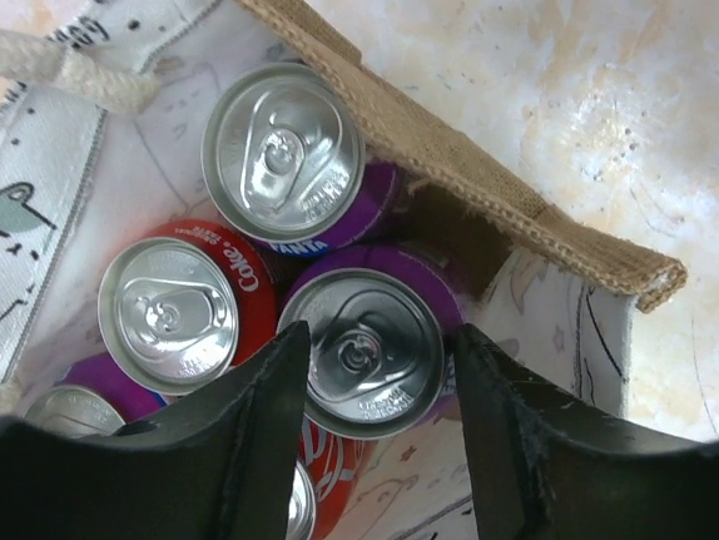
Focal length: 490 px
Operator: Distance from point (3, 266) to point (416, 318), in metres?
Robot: 0.122
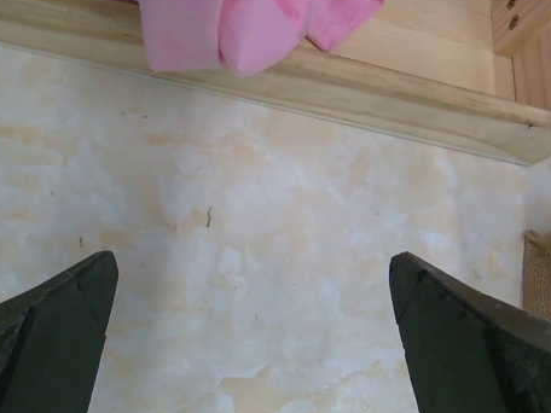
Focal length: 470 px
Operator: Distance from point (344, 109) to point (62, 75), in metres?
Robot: 0.191
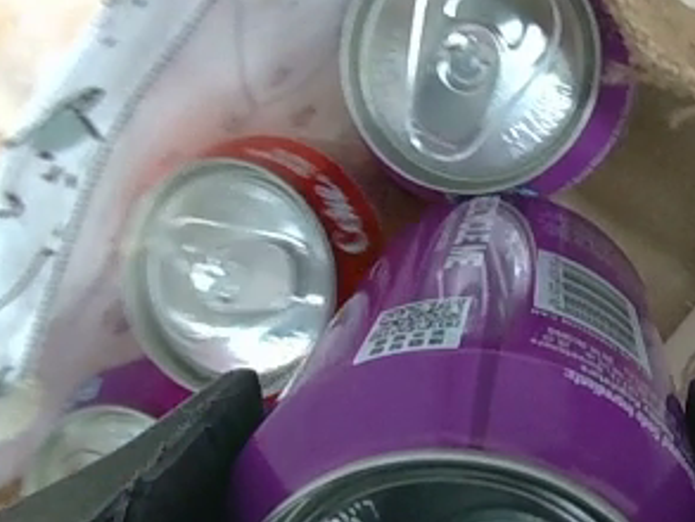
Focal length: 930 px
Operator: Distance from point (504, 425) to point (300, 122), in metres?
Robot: 0.140
